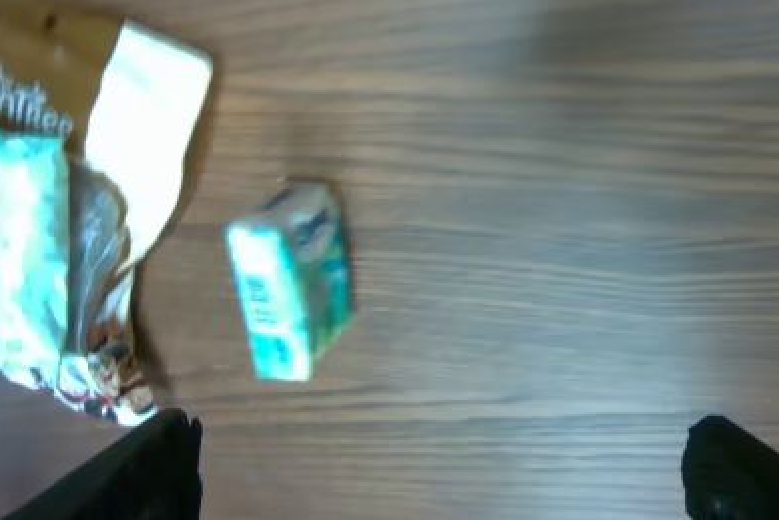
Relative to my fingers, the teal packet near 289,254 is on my left.
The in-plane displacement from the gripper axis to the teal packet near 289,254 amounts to 2.8 inches to the left and 2.1 inches down.
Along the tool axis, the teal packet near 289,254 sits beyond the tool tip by 6.1 inches.
